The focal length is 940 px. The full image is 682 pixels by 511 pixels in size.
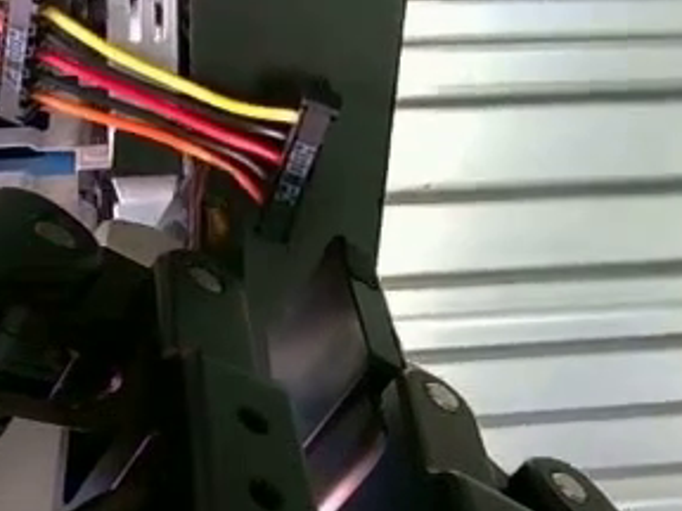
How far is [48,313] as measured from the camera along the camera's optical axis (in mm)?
103

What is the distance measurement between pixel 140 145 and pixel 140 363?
64 millimetres

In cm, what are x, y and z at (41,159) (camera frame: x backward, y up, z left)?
(-21.6, 2.3, 7.1)

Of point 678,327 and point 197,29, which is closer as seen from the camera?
point 197,29

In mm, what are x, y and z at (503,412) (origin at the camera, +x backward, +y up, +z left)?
(-450, -74, -75)

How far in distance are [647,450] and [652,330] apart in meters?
0.07

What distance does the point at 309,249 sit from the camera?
17.6 cm

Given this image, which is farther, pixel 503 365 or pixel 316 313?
pixel 503 365

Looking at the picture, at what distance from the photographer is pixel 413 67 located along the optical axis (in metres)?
0.35

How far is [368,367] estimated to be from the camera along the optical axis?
0.13 meters

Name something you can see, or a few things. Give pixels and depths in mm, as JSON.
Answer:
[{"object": "black power connector", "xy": [294, 154], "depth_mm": 150}]

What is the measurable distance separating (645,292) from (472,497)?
1.153ft

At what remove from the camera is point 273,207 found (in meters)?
0.15

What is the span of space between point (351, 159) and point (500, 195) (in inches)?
9.03

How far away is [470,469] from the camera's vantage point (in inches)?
4.59

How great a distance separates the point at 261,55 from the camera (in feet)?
0.51

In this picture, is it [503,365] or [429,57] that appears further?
[503,365]

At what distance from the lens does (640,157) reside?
1.298ft
